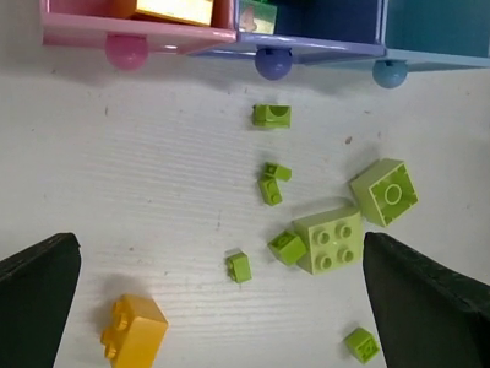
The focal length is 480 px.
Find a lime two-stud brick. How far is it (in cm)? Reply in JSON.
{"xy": [361, 344], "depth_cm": 32.9}
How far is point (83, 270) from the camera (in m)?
0.258
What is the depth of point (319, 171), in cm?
30.7
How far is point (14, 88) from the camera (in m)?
0.232
